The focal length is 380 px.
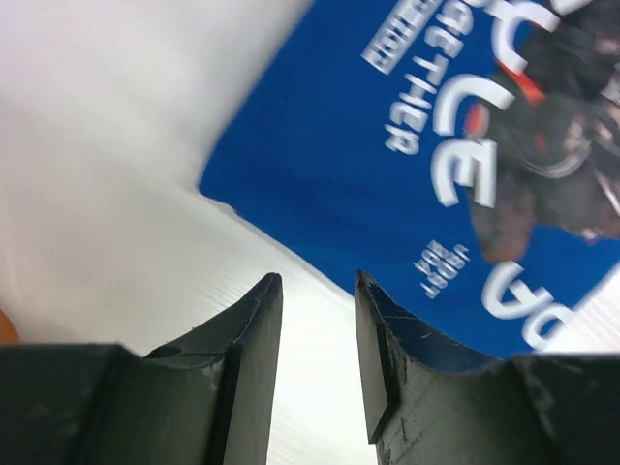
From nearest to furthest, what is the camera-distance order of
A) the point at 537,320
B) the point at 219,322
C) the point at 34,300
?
the point at 219,322, the point at 537,320, the point at 34,300

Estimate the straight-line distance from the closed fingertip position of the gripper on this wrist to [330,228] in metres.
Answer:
0.049

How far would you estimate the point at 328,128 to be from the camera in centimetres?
17.9

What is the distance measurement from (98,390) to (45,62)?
224 mm

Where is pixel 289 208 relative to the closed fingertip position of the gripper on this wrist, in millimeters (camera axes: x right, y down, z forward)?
(-14, -31, 43)

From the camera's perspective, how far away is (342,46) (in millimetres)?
169

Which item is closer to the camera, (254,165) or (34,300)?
(254,165)

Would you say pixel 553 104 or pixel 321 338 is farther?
pixel 321 338

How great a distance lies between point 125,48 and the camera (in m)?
0.193

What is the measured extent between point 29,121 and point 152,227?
0.083 m

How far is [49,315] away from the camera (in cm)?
22.7

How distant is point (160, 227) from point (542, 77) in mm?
210

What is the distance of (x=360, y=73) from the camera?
17.1cm

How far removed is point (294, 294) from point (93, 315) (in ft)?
0.402

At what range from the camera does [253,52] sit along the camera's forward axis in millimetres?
196

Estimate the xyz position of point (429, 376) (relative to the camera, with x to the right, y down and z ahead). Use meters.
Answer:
(0.014, 0.017, 0.046)

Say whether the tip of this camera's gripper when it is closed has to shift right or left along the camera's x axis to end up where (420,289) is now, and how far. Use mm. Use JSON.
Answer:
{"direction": "right", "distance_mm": 54}

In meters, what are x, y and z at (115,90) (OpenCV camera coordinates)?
(-0.105, -0.075, 0.197)

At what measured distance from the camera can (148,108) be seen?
20.0 centimetres

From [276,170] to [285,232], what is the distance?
0.033 m

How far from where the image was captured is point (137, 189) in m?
0.211

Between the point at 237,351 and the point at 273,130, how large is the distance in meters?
0.130

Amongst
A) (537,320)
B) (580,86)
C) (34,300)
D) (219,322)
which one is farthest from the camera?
(34,300)

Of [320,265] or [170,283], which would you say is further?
[170,283]

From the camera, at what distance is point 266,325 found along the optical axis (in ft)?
0.336

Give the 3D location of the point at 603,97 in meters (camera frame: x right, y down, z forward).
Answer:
(0.135, -0.064, 0.175)

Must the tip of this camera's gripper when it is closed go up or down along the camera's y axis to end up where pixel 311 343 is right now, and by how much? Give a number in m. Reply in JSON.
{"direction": "down", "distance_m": 0.051}
